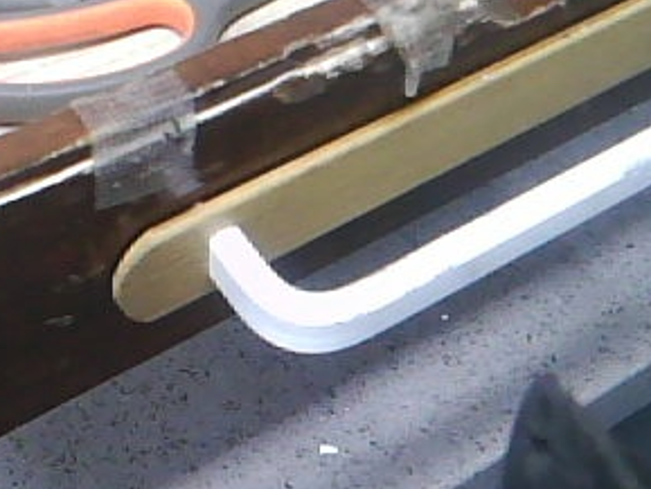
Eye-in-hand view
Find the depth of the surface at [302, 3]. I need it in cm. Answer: The surface at [302, 3] sits about 30.3 centimetres away.
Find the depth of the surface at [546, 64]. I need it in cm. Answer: The surface at [546, 64] sits about 24.0 centimetres away.
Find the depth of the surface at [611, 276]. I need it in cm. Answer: The surface at [611, 276] sits about 39.8 centimetres away.
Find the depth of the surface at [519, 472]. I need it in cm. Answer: The surface at [519, 472] sits about 11.3 centimetres away.
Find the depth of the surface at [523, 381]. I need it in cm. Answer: The surface at [523, 381] sits about 37.1 centimetres away.
